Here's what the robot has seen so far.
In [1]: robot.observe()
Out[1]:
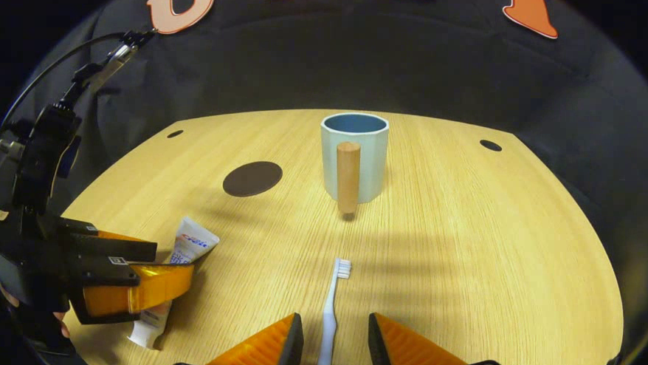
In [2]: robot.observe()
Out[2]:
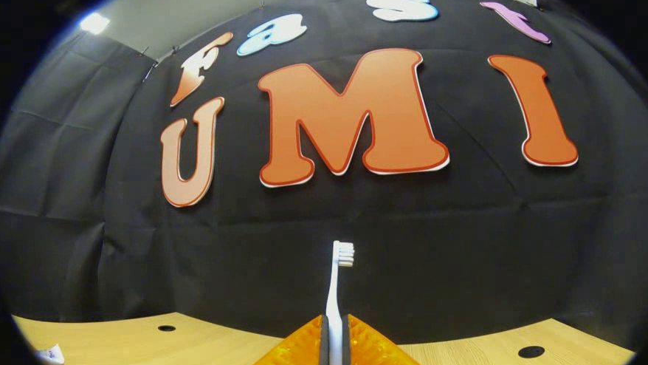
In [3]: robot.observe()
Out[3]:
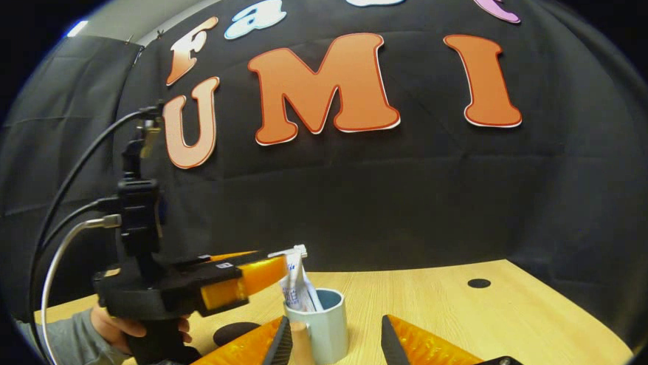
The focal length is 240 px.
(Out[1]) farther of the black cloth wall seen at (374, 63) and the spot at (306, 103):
The spot at (306, 103).
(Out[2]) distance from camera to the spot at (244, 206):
0.462 metres.
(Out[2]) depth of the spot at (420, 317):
0.326 metres.
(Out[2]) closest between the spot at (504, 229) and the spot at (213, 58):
The spot at (504, 229).
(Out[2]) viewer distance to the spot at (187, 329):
0.405 metres.
